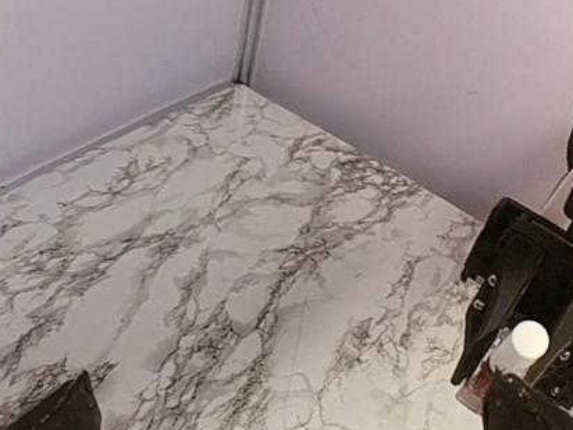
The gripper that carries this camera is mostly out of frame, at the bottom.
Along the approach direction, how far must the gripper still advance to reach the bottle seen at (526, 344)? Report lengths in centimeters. Looking down the gripper's axis, the fingertips are behind the bottle seen at (526, 344) by 4.8 centimeters.
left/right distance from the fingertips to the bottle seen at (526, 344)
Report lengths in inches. Taken left-right from the claw, the bottle seen at (526, 344) is located 3.5 inches right.
